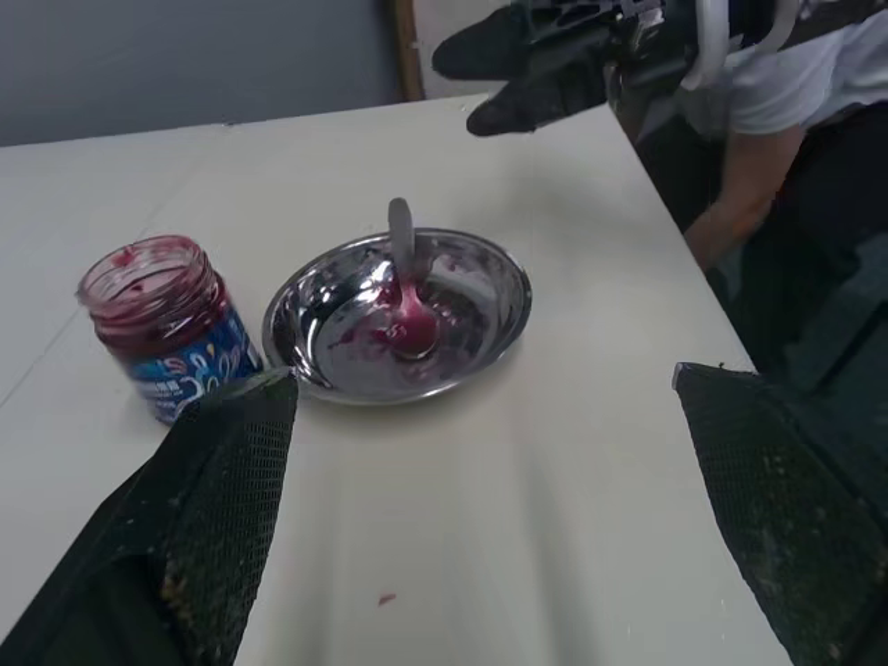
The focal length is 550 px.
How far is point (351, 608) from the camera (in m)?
0.197
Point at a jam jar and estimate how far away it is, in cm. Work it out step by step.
Location: (158, 304)
Opposite edges: (113, 354), (225, 288)
Size in pixels = √((225 - 113)² + (354 - 288)²) = 130 px
Physical size ≈ 5.2 cm
Distance from the camera = focal length · physical size / size in pixels = 550 · 5.2 / 130 = 22.0 cm
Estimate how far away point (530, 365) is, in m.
0.279
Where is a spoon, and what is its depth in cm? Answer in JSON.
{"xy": [411, 333], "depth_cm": 29.1}
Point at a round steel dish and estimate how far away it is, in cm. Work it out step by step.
Location: (328, 315)
Opposite edges: (263, 332), (530, 302)
Size in pixels = √((530 - 263)² + (332 - 302)²) = 269 px
Physical size ≈ 13.7 cm
Distance from the camera = focal length · physical size / size in pixels = 550 · 13.7 / 269 = 28.0 cm
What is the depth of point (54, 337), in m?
0.338
